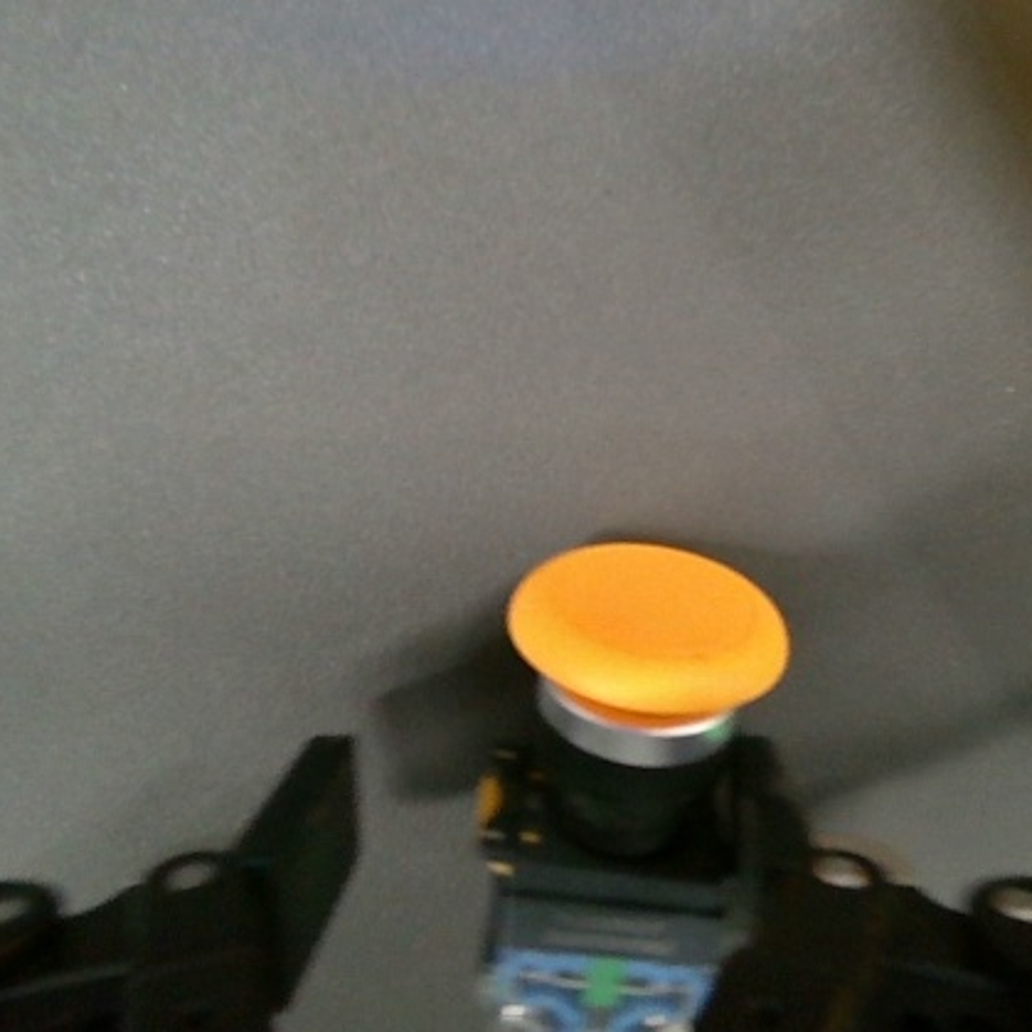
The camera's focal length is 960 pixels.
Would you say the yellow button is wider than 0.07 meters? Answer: No
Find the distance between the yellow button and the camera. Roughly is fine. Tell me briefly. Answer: The estimated depth of the yellow button from the camera is 0.13 meters.
